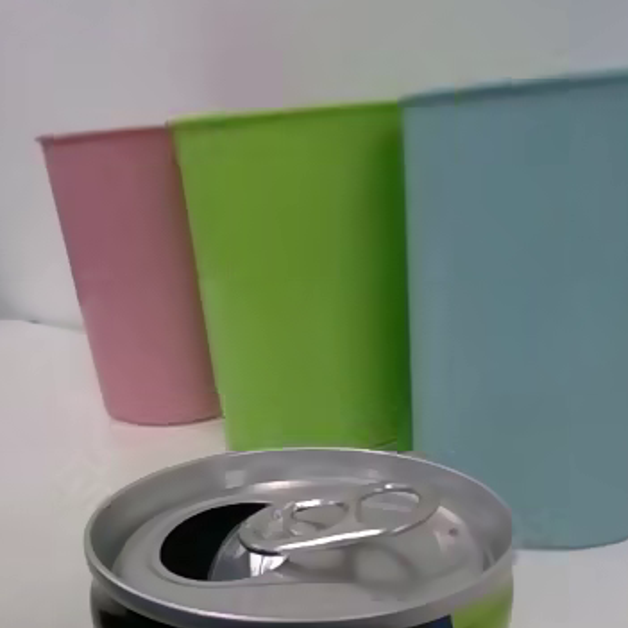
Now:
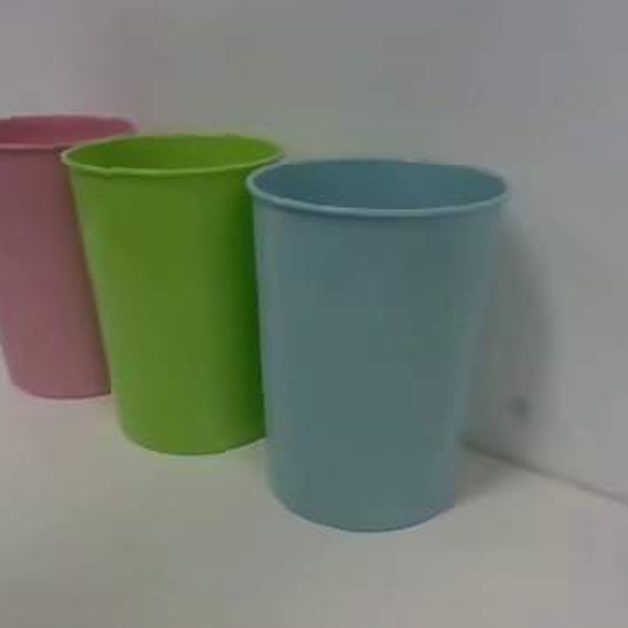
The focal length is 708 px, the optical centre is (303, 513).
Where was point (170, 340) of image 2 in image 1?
[294, 328]
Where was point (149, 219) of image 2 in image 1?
[271, 173]
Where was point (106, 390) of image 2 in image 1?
[214, 414]
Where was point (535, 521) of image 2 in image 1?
out of view
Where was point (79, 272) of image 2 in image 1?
[184, 275]
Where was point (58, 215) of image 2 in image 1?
[161, 208]
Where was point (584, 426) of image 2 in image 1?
out of view
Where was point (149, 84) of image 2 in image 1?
[260, 78]
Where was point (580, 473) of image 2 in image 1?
out of view
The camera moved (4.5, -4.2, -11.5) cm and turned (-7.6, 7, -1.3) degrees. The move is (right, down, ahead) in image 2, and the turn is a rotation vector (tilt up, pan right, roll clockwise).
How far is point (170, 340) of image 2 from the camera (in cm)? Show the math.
In image 1: (294, 328)
Lens distortion: small
Without the rotation = (294, 328) rotated by (7.6, -7, 1.3) degrees = (210, 220)
Shift in y = 220 - 340 = -120 px
Pixels from centre = 220 - 513 = -293 px
Depth = (focal length * move down - pixels from centre * move ahead) / shift = (708 * (-4.2) - (-293) * (-11.5)) / (-120) = (-2973.6 - 3369.5) / (-120) = -6343.1 / (-120) = 52.9 cm
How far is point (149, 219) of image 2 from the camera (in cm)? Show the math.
In image 1: (271, 173)
Lens distortion: small
Without the rotation = (271, 173) rotated by (7.6, -7, 1.3) degrees = (187, 41)
Shift in y = 41 - 219 = -178 px
Pixels from centre = 41 - 513 = -472 px
Depth = (focal length * move down - pixels from centre * move ahead) / shift = (708 * (-4.2) - (-472) * (-11.5)) / (-178) = (-2973.6 - 5428) / (-178) = -8401.6 / (-178) = 47.2 cm
